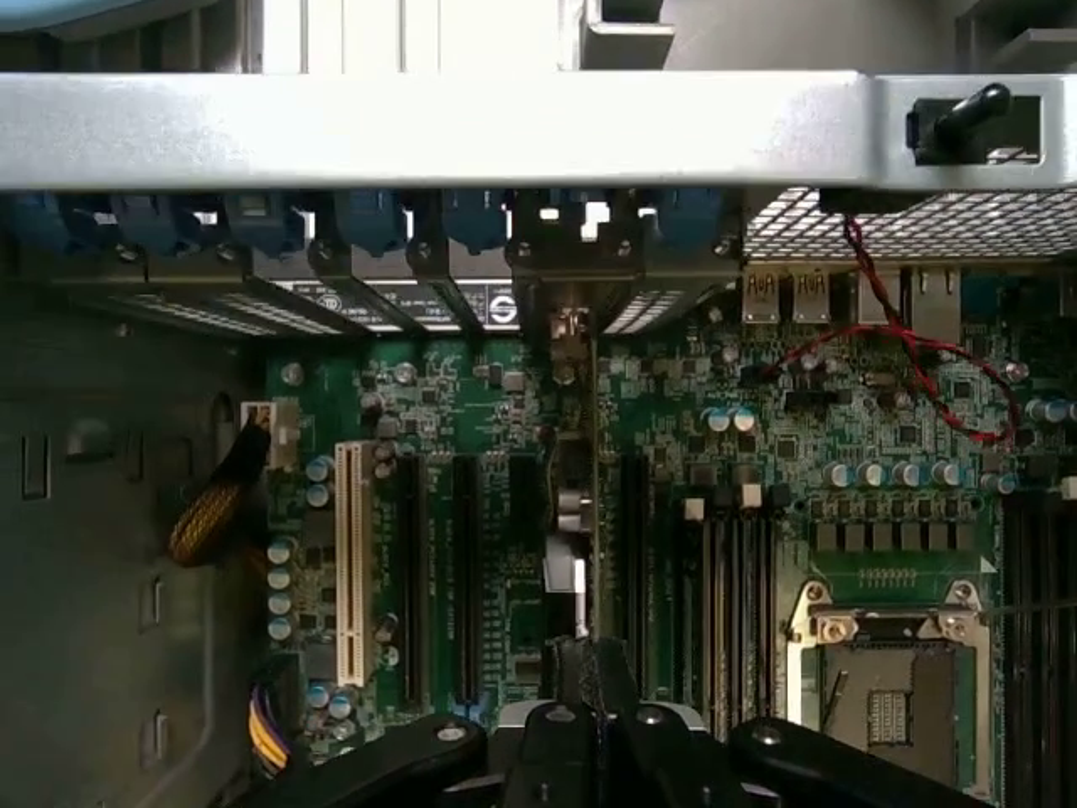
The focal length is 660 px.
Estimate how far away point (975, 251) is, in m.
0.204
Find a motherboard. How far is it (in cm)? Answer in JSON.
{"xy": [805, 554], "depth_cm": 24.7}
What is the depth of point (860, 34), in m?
0.261
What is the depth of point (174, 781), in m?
0.196
